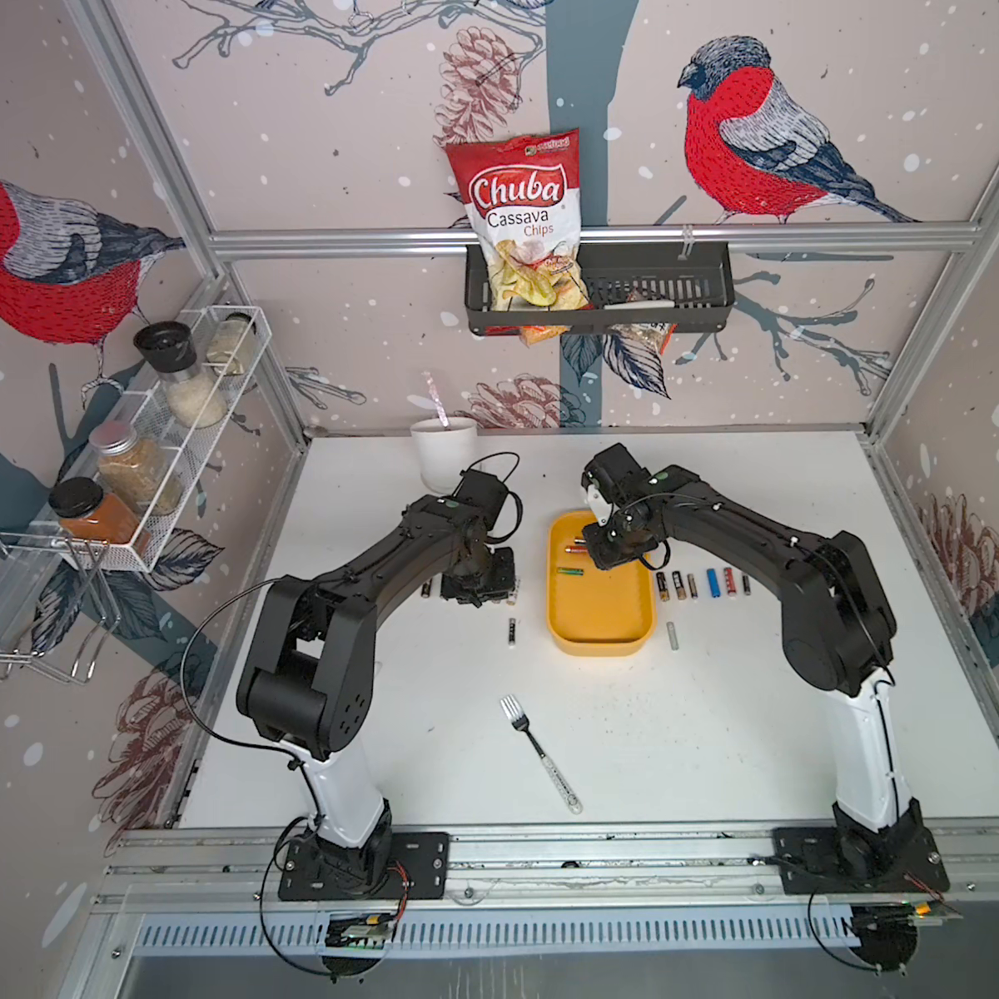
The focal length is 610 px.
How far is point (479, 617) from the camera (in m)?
0.978
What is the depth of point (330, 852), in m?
0.644
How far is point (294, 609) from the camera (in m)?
0.495
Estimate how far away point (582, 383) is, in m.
1.215
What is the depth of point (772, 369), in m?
1.205
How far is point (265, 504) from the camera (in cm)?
117.1
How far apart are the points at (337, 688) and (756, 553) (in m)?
0.402
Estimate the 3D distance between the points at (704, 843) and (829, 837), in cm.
15.6
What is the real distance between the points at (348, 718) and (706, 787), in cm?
53.3
